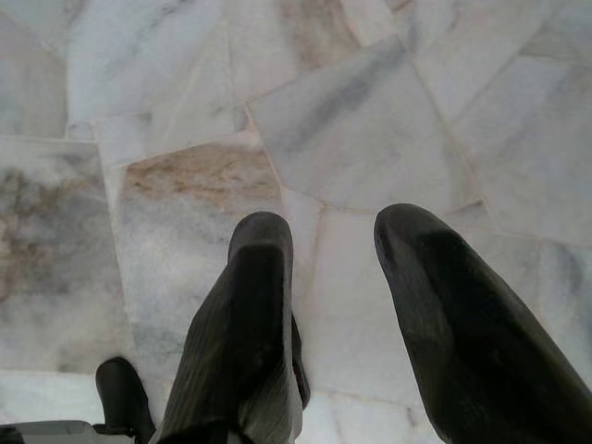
Operator: What is the distance between the camera and the spot at (113, 349), in centimeters? A rough figure will do. Leave out the unit.
Robot: 65
Operator: From where this photo was taken, how far away is the spot at (146, 387), in centimeters? A rough figure will do. Leave out the unit.
Robot: 65
Operator: Along the viewing direction, how far away is the spot at (430, 83), in centimeters? A rough figure will do. Leave out the unit.
Robot: 68
Operator: Give me the range from the camera to the spot at (194, 156). I need it in centimeters. A rough figure will do. Leave out the unit.
Robot: 68
Operator: Can you measure the spot at (430, 83) to the spot at (146, 387), in centimeters? A rough figure will do. Leave out the unit.
Robot: 74
